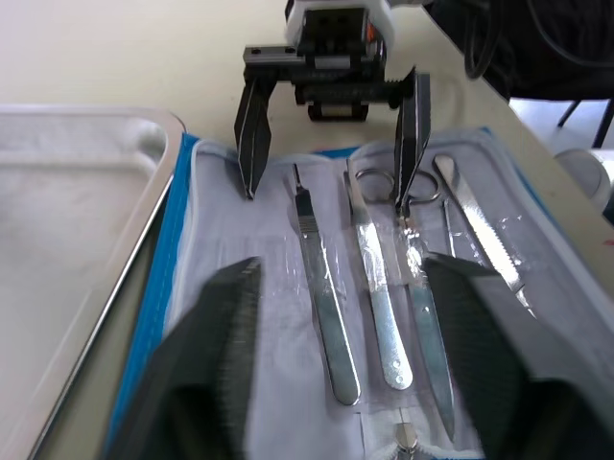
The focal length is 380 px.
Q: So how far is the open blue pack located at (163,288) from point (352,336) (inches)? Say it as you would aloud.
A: Three inches
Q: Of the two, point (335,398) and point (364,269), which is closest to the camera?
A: Point (335,398)
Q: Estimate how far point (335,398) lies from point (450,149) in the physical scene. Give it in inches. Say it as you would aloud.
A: Six inches
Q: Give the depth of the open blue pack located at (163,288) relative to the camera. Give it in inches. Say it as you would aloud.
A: Six inches
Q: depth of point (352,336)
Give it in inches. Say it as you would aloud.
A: Six inches
